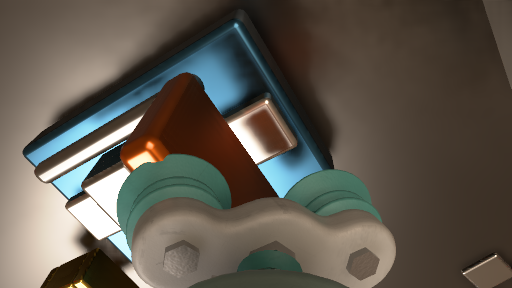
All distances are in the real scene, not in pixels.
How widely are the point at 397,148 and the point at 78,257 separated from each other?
0.212 meters

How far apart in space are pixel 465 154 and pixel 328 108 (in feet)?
0.275

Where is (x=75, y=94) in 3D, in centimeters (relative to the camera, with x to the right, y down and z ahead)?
(-10.0, -2.7, 22.4)

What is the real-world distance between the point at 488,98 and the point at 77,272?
0.256m

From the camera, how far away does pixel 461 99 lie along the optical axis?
21.3cm

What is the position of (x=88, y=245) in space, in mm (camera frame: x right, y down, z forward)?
(-117, 71, 282)

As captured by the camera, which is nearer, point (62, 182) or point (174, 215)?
point (174, 215)

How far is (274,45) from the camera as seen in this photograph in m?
0.204

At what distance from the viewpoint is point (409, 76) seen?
20.8 centimetres

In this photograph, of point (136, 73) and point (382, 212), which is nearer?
point (136, 73)

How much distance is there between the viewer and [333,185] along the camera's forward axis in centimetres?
12.4

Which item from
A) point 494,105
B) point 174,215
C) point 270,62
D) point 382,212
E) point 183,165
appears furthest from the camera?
point 382,212

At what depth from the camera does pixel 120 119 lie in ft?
0.538

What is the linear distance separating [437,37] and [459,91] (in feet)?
0.108

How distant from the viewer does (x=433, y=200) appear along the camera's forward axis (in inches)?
9.69

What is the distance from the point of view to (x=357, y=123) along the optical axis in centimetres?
22.3

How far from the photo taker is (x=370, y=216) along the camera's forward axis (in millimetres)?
111

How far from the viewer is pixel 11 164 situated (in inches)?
9.86

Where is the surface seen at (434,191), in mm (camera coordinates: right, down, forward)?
(107, 29, 243)

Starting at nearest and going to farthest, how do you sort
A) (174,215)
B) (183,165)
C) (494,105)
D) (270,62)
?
1. (174,215)
2. (183,165)
3. (270,62)
4. (494,105)

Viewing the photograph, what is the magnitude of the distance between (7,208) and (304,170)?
0.660 ft

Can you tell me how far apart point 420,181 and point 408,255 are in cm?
6.0

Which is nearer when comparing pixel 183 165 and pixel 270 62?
pixel 183 165
